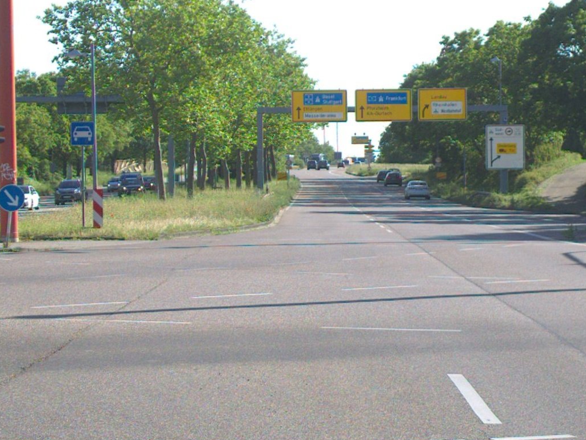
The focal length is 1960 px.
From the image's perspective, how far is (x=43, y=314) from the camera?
22.3 metres

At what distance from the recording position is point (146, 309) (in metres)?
23.3

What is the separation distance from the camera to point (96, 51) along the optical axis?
231ft

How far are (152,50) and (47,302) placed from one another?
180 ft

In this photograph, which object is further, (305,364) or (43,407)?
(305,364)

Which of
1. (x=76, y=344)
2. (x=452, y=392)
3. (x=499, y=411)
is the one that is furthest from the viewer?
(x=76, y=344)

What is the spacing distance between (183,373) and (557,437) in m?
4.29

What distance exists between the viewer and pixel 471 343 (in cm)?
1863

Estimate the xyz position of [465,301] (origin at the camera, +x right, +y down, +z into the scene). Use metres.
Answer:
(2.20, 1.03, 25.02)

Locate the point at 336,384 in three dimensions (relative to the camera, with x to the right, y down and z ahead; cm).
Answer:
(33, 125, 1501)

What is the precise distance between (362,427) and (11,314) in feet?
34.3

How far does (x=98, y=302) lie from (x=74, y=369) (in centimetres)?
841

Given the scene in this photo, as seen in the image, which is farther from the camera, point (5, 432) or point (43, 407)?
point (43, 407)

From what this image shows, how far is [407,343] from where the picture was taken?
61.0ft

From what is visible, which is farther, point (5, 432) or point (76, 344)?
point (76, 344)

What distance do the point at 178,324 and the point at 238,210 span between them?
133 feet

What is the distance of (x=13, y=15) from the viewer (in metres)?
48.1

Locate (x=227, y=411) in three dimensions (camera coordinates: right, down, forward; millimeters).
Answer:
(-445, 1279, 13230)

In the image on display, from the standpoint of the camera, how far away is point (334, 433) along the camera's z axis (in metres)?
12.2

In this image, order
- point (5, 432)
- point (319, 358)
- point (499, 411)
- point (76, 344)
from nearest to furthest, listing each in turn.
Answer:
point (5, 432), point (499, 411), point (319, 358), point (76, 344)

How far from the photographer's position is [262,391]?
1439 centimetres

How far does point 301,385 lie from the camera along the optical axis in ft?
48.5

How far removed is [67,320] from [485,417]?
9068mm
